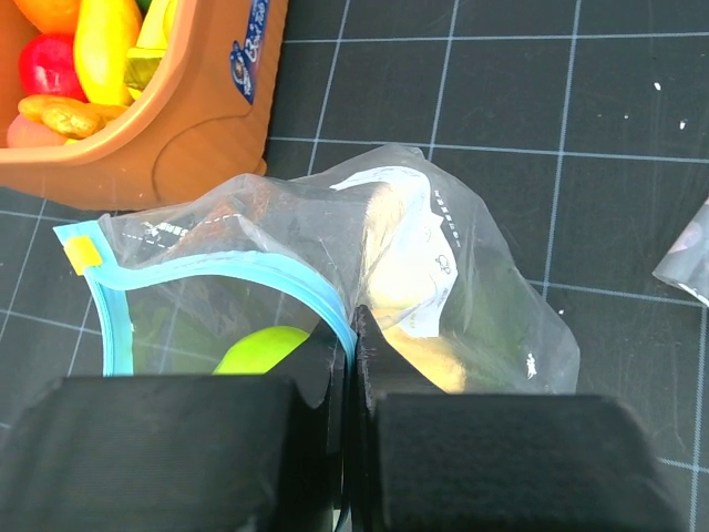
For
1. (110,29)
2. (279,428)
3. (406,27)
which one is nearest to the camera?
(279,428)

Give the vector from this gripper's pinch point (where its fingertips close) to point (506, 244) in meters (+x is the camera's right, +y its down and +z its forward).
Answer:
(0.122, -0.035, 0.193)

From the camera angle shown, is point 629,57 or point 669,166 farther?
point 629,57

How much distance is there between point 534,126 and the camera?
357 millimetres

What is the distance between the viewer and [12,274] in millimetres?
471

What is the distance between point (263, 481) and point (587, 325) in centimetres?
33.4

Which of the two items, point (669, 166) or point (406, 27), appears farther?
point (406, 27)

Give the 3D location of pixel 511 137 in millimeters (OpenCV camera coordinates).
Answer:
(129, -106, 360)

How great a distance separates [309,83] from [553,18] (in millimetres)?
226

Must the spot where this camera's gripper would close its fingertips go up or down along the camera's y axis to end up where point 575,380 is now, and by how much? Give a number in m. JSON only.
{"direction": "down", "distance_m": 0.064}

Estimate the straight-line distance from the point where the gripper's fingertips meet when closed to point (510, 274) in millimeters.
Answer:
213

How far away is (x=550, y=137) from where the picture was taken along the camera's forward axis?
0.35m

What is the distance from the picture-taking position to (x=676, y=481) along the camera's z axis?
28.2cm

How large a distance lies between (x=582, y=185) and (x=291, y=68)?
0.961ft

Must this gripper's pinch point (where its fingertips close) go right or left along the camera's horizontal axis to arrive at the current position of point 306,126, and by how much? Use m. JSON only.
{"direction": "left", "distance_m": 0.045}

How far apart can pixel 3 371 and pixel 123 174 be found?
308 mm

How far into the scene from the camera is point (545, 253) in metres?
0.33

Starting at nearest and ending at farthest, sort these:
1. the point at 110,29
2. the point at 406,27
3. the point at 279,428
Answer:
the point at 279,428 < the point at 110,29 < the point at 406,27

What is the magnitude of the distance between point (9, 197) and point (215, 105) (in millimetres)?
357

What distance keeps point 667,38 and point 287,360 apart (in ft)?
1.37

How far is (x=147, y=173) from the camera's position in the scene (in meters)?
0.30

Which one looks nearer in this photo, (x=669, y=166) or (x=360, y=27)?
(x=669, y=166)

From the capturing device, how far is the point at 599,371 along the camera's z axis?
0.31 metres

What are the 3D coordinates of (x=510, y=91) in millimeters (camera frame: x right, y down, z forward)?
(132, -149, 369)

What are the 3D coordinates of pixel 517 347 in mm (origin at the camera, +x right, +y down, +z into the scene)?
(114, 58, 305)

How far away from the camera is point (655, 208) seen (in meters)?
0.32

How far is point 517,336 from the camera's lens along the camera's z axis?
30.8 centimetres
